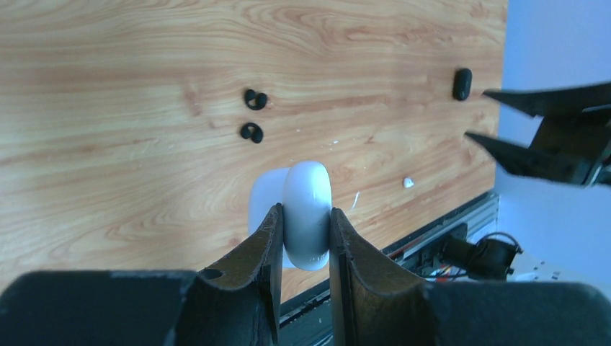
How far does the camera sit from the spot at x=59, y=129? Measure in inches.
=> It's roughly 10.1 in from the lens.
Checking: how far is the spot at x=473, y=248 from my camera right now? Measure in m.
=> The camera is 0.660 m from the spot at x=473, y=248.
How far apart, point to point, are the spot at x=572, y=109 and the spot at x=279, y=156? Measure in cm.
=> My estimate is 31.5 cm.
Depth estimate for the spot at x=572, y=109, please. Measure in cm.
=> Somewhere near 30.5 cm.
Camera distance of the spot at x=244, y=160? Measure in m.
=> That's 0.368 m.
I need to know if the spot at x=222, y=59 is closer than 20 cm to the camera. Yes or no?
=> no
